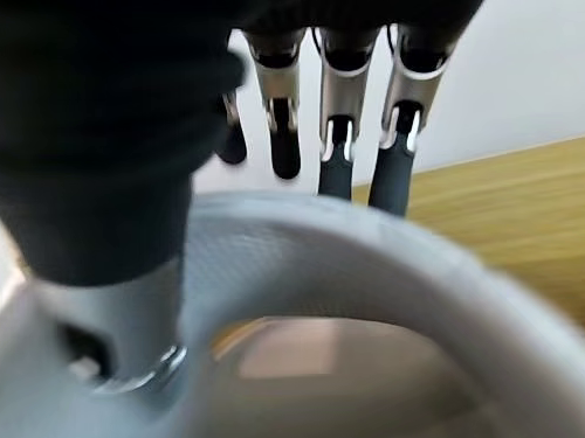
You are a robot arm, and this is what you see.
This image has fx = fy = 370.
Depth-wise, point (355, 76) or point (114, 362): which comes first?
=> Between point (355, 76) and point (114, 362), the one closer to the camera is point (114, 362).
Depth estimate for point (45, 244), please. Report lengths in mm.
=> Point (45, 244) has a depth from the camera of 52 mm.
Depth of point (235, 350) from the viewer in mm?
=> The range from the camera to point (235, 350) is 121 mm.
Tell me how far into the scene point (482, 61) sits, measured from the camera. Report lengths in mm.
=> Looking through the camera, point (482, 61) is about 185 mm away.
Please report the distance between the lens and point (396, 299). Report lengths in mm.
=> Seen from the camera, point (396, 299) lies at a depth of 103 mm.
